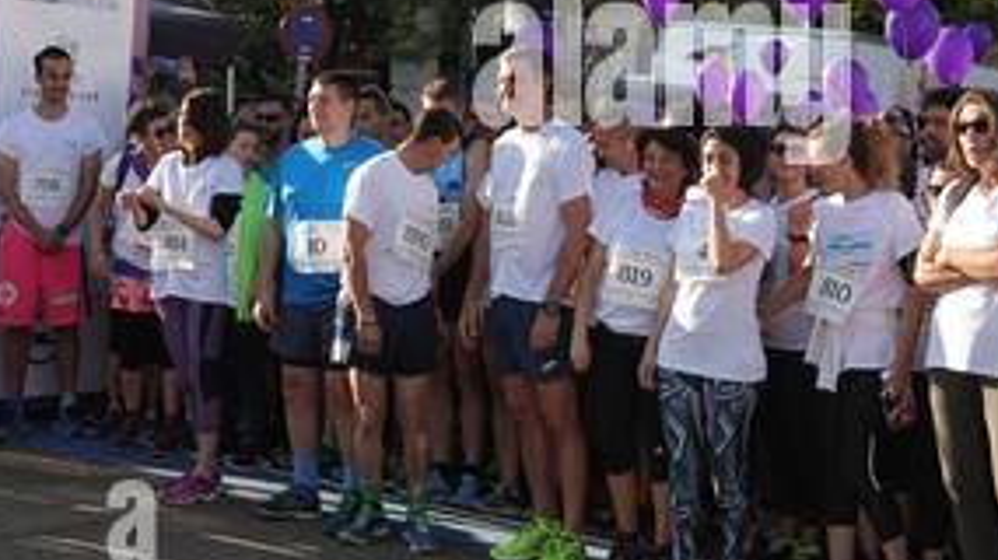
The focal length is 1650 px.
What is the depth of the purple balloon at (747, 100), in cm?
889.1
